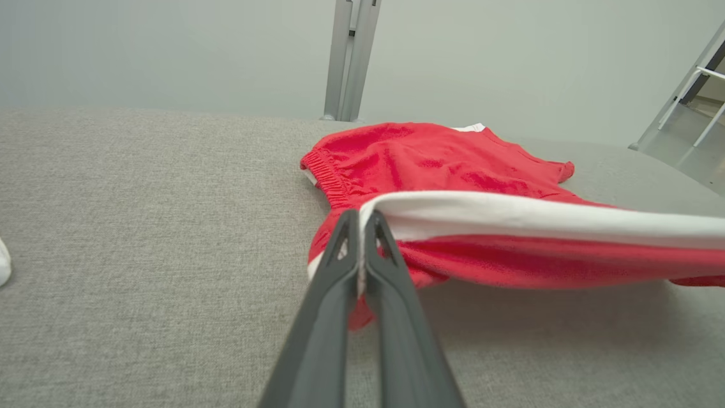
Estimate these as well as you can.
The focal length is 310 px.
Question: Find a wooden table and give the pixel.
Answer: No wooden table visible

